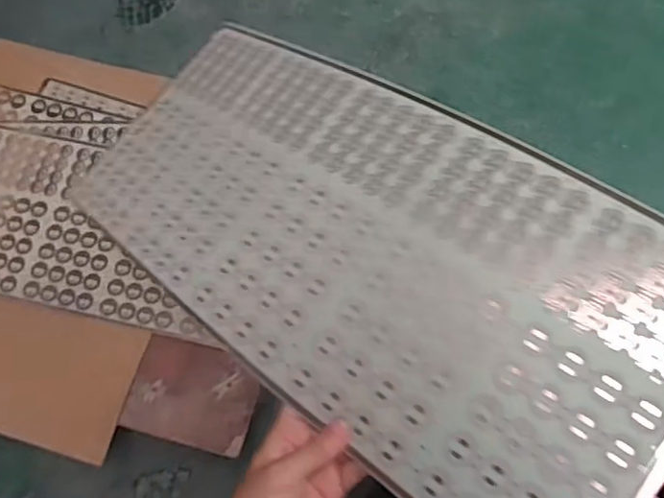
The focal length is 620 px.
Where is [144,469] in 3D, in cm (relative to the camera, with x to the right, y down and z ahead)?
(-29.2, 35.2, 102.7)

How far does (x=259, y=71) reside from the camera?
2.121 feet

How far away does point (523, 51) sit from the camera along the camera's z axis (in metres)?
1.152

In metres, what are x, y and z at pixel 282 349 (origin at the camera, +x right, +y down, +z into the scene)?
(-0.035, 0.076, 0.474)

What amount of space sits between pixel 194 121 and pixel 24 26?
0.845m

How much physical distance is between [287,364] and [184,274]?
0.137 m

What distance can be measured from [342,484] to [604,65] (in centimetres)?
99.0

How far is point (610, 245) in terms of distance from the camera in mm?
403

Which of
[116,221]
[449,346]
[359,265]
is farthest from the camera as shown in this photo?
[116,221]

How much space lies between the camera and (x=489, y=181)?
1.497ft

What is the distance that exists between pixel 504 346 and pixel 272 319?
7.06 inches

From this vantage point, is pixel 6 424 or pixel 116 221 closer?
pixel 116 221

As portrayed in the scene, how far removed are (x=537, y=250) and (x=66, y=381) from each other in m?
0.718

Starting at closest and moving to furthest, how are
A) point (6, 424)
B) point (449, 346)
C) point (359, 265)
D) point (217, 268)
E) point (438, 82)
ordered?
1. point (449, 346)
2. point (359, 265)
3. point (217, 268)
4. point (6, 424)
5. point (438, 82)

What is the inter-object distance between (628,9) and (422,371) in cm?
105.3

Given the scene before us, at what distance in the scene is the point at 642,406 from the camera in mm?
363

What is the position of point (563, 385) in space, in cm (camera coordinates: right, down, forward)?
(15.1, 8.9, 38.7)

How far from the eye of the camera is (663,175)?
1.008m

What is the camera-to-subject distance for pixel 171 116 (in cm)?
68.7

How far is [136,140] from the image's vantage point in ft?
2.267

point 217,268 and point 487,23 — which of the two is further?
point 487,23

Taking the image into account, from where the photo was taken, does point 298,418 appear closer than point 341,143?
Yes

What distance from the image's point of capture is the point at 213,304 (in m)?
0.516
